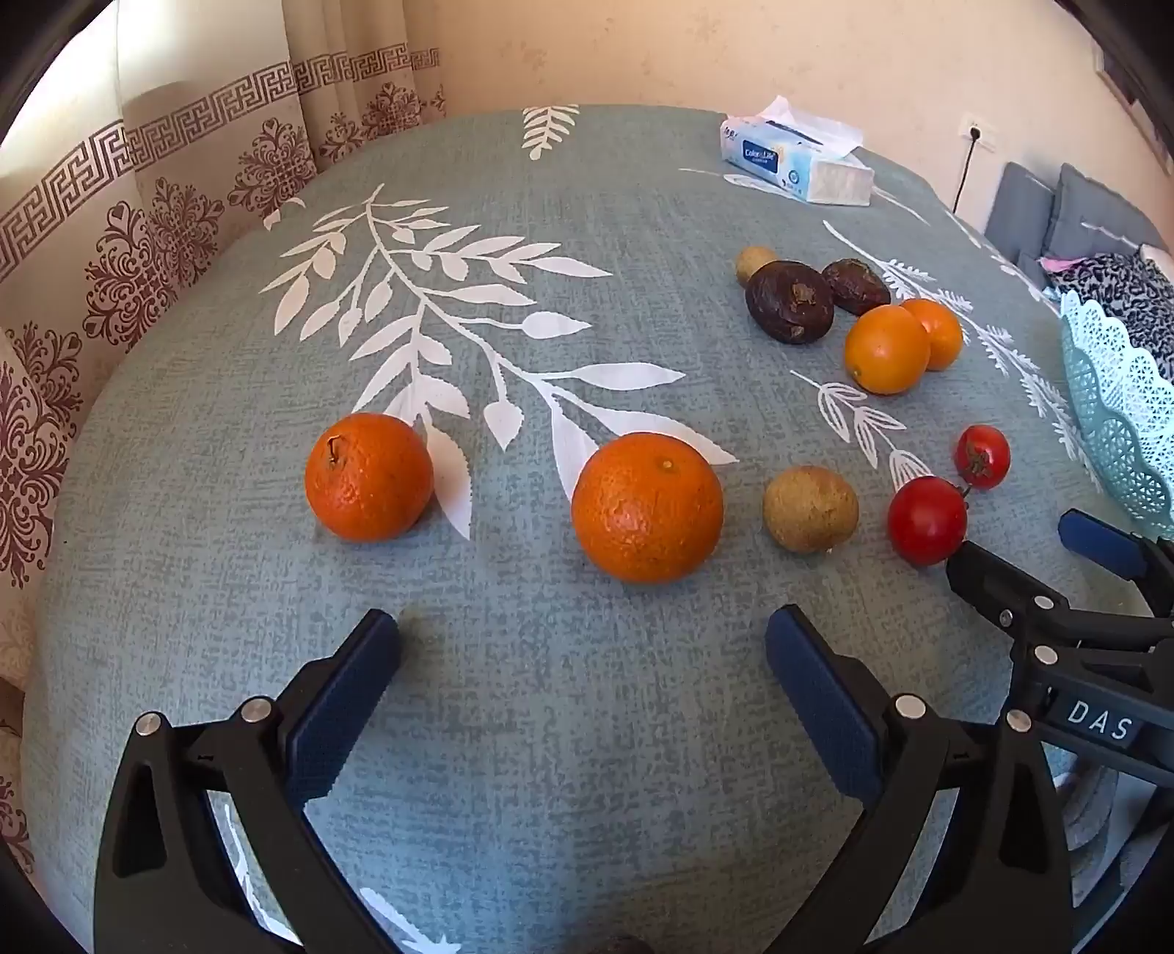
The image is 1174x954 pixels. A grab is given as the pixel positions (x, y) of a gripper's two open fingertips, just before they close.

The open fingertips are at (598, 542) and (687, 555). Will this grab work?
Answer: No

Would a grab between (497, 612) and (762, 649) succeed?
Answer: No

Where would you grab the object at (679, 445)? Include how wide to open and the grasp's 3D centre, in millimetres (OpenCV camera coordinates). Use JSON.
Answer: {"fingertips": [[539, 500], [751, 548]], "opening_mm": 60, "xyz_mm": [17, 11, 121]}

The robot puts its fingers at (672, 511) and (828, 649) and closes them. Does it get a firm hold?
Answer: No

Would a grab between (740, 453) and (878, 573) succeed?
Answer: Yes

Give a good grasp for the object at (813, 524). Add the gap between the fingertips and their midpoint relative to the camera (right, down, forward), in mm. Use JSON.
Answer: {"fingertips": [[791, 461], [816, 586]], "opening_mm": 43, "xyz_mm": [66, 10, 123]}

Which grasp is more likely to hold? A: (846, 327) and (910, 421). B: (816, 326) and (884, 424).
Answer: A

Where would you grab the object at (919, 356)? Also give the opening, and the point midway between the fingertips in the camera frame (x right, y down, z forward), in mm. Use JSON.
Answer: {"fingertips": [[846, 320], [919, 431]], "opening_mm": 68, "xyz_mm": [132, -50, 162]}

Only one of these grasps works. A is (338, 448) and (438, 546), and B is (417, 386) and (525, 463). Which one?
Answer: A

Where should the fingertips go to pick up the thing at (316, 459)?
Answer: [[300, 550], [461, 441]]

